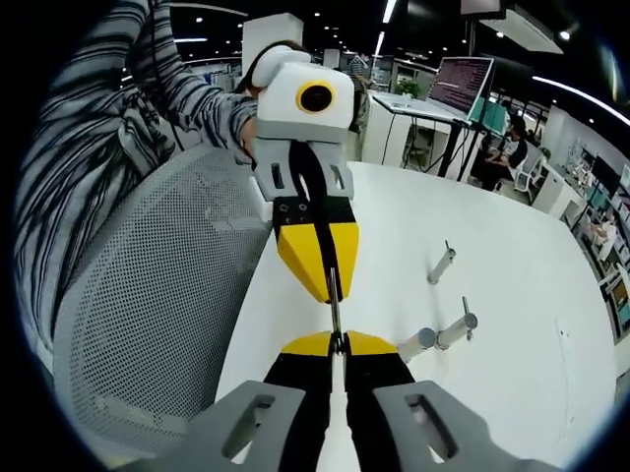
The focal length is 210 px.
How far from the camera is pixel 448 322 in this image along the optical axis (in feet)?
0.748

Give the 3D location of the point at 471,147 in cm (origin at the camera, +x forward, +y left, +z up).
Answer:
(134.0, -121.4, 79.5)

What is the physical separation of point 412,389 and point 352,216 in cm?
10.9

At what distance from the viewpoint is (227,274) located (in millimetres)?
259

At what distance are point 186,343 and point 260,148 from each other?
0.705 ft

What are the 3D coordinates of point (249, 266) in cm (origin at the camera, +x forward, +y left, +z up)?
(30.0, 12.0, -4.1)

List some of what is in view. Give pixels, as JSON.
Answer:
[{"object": "grey mesh chair", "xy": [149, 324]}, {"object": "cotter pin", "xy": [335, 308]}]

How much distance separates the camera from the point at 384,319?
0.233 m

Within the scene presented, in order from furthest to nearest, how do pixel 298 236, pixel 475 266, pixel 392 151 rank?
pixel 392 151 → pixel 475 266 → pixel 298 236

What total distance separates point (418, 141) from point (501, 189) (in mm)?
1118

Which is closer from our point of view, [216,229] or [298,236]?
[298,236]

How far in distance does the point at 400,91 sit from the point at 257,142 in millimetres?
3095

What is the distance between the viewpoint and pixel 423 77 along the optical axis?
10.450 feet

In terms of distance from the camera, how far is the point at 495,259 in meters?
0.311

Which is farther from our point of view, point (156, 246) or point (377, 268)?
point (377, 268)

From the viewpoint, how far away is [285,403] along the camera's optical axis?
47 millimetres

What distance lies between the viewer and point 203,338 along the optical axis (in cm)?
19.5

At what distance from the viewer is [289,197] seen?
0.129m
